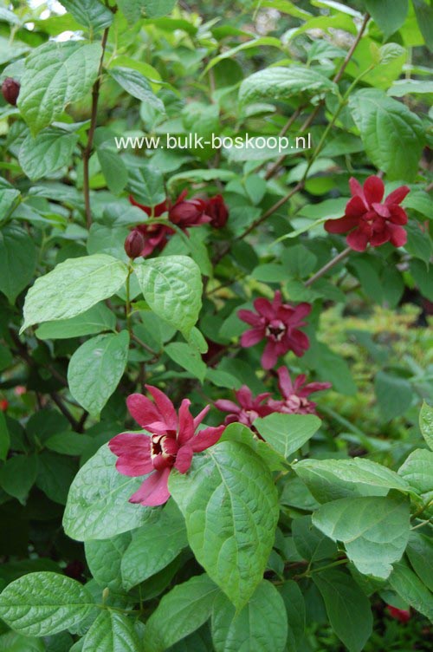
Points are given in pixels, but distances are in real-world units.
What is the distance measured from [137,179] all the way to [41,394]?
1.68ft

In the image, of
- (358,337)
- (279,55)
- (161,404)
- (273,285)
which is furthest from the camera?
(279,55)

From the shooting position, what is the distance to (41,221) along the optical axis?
94 cm

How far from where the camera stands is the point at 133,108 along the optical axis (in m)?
2.07

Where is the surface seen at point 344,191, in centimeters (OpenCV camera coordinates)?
(23, -24, 116)

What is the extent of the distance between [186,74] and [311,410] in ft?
2.90

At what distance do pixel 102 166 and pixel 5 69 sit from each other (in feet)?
0.58

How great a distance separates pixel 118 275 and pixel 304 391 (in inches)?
17.9

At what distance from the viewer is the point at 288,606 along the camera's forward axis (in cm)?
66

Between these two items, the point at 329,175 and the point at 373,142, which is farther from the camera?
the point at 329,175

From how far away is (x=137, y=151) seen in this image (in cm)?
138

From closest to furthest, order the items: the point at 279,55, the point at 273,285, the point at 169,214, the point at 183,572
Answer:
1. the point at 183,572
2. the point at 169,214
3. the point at 273,285
4. the point at 279,55

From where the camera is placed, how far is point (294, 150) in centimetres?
102

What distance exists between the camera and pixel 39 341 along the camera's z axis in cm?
109

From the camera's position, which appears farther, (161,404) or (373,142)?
(373,142)

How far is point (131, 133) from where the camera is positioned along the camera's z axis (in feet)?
3.89

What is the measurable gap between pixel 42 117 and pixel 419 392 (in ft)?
3.67

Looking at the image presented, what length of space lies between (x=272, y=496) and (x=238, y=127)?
85 cm

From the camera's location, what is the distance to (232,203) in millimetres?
1167

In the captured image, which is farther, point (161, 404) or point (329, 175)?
point (329, 175)

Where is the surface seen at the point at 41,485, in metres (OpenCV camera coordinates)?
(-0.26, 0.24, 0.96)

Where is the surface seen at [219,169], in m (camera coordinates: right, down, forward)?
(0.01, -0.28, 1.16)

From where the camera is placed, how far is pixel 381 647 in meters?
1.40
